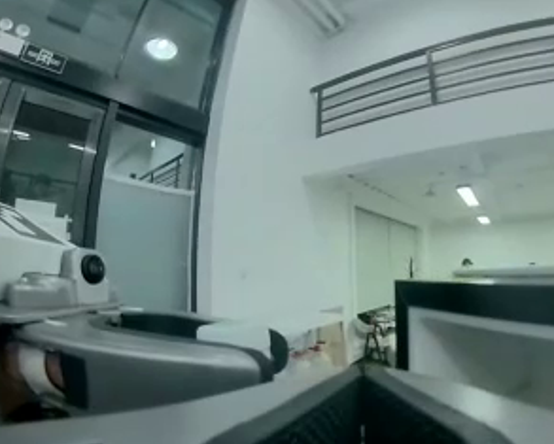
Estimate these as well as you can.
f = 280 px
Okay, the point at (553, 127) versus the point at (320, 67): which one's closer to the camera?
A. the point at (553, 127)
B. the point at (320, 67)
A. the point at (553, 127)
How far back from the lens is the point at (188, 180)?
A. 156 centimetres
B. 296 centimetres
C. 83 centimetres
B. 296 centimetres
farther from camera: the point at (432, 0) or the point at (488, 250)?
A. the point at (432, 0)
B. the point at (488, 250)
B. the point at (488, 250)
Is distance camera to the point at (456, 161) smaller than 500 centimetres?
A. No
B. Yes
B. Yes
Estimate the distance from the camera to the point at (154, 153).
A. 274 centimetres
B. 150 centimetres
A. 274 centimetres
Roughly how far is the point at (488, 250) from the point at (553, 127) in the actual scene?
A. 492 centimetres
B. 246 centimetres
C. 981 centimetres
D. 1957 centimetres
A. 492 centimetres
